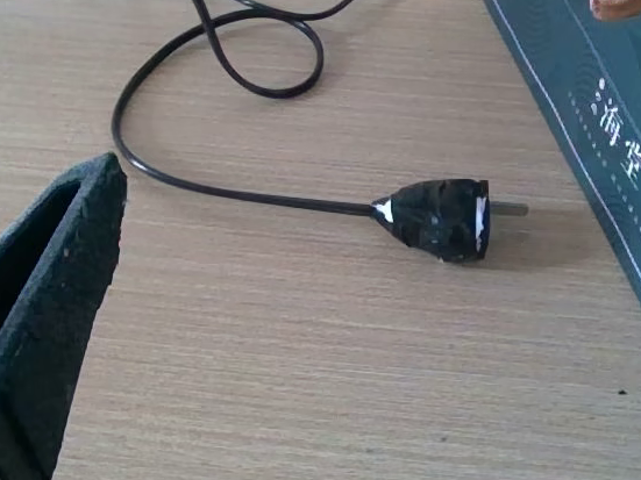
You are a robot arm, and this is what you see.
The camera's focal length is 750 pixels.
**Now find how far pixel (617, 299) is from pixel (467, 387). I need it in m. Return JSON.**
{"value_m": 0.069}

**Of the two, pixel (220, 214) and pixel (467, 387), which one is farther back? Return JSON.**
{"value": "pixel (220, 214)"}

**depth from camera for pixel (495, 133)
I need it in m. Return JSON.**
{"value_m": 0.334}

**What's the straight distance from pixel (292, 477) over to pixel (336, 216)? I need it in m. Return JSON.**
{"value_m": 0.110}

**What distance is pixel (211, 244) from the camera at? I need it in m. Return JSON.**
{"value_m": 0.300}

**What depth would a depth sensor at the camera report for pixel (617, 299)? I need it in m. Return JSON.**
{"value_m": 0.274}

**Which one is more in the foreground, pixel (292, 477) or pixel (336, 216)? Return JSON.**
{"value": "pixel (292, 477)"}

